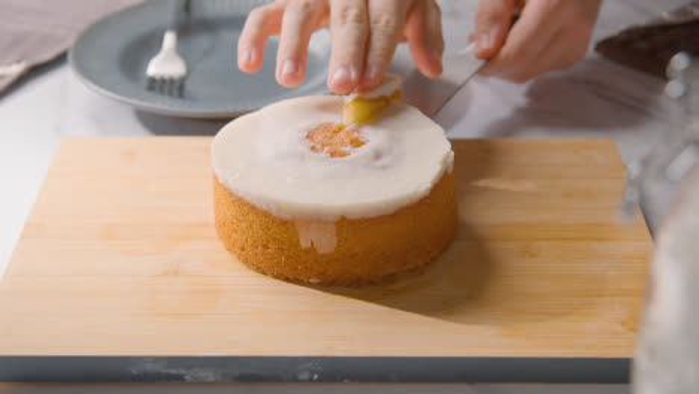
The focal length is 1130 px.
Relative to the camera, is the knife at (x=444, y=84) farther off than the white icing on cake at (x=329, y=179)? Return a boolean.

True

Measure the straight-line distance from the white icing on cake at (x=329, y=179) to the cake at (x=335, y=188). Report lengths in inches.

Around 0.3 in

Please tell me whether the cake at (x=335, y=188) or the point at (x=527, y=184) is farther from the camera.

The point at (x=527, y=184)

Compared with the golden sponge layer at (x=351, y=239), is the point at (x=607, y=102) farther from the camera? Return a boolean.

True

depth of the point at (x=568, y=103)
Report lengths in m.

Around 0.840 m

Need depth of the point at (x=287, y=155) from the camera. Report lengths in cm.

Around 65.2 cm

